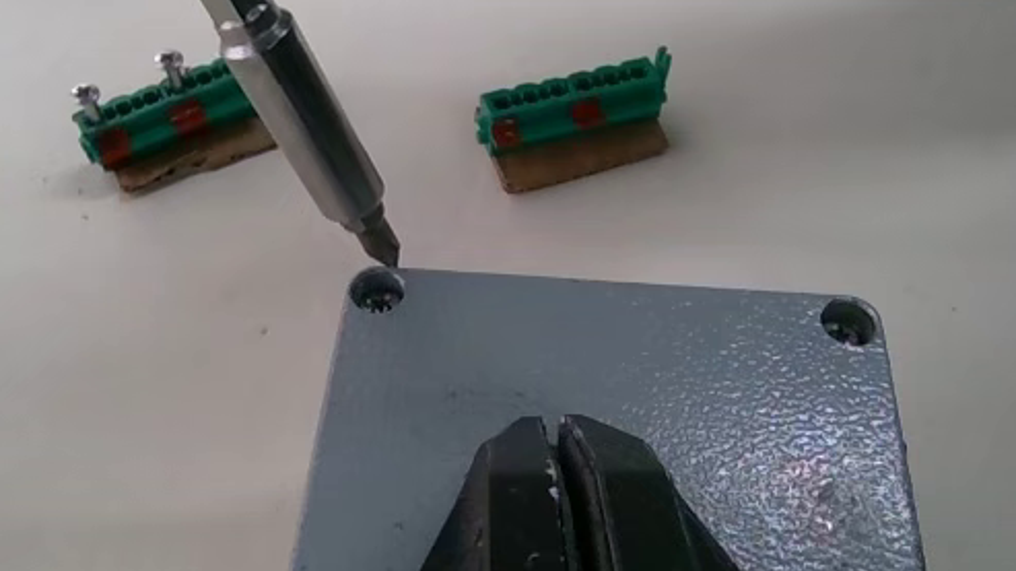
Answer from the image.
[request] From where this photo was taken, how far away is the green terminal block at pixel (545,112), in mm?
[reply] 184 mm.
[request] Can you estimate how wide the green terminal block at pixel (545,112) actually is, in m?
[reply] 0.012 m.
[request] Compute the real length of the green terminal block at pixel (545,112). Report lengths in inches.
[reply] 1.7 in.
